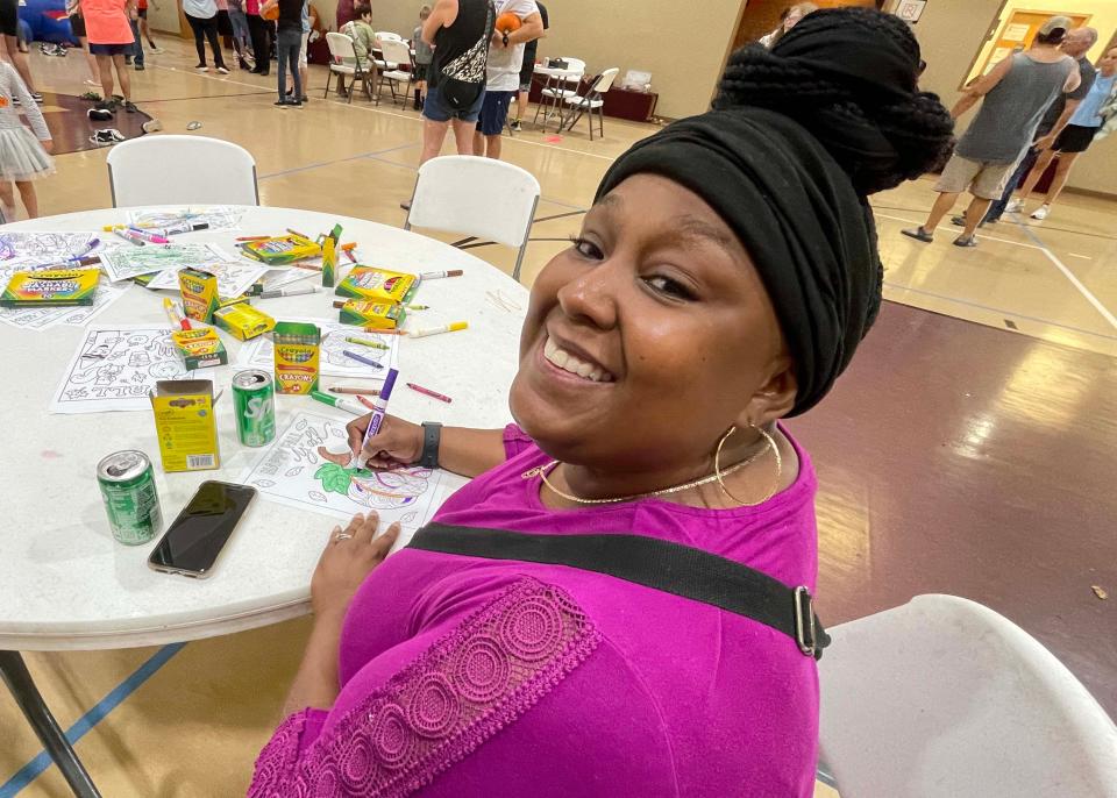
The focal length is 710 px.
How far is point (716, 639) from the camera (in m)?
0.446
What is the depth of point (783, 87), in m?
0.520
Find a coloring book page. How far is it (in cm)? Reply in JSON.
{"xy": [339, 483], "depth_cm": 78.9}
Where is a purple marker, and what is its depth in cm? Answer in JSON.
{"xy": [378, 411], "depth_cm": 81.1}
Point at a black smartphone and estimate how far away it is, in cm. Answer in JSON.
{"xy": [201, 529], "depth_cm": 68.8}
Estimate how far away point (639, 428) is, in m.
0.506
